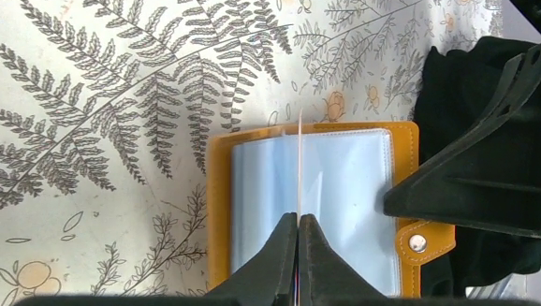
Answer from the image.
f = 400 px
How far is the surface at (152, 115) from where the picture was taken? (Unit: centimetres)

Depth: 17.6cm.

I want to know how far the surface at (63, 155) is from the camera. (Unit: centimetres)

15.4cm from the camera.

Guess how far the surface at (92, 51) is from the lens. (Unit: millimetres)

The camera is 159mm from the surface at (92, 51).

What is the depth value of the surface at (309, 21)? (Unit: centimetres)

I'd say 23.7cm.

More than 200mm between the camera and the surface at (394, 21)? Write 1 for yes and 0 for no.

1

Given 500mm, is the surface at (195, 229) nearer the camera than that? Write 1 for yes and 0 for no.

1

